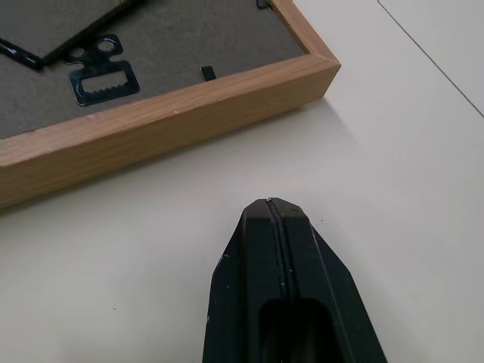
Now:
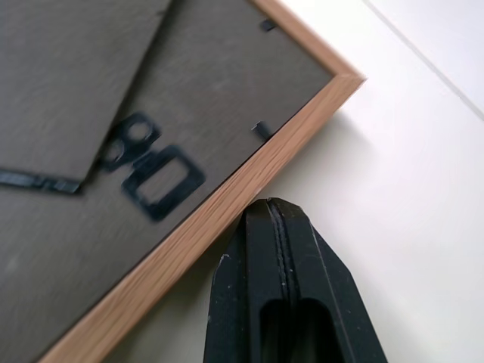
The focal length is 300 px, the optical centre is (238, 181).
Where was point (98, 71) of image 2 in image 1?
out of view
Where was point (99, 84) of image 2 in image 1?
out of view
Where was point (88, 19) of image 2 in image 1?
out of view
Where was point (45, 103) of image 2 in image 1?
out of view
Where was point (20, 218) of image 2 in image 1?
out of view
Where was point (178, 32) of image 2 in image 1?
out of view
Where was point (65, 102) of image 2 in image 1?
out of view
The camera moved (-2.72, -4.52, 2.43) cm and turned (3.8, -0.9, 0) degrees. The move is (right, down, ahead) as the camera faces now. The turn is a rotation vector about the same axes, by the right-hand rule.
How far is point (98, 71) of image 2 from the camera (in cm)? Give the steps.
In image 1: out of view, so can't triangulate
Depth ≈ 9.7 cm
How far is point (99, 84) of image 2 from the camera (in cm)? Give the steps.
In image 1: out of view, so can't triangulate
Depth ≈ 9.6 cm
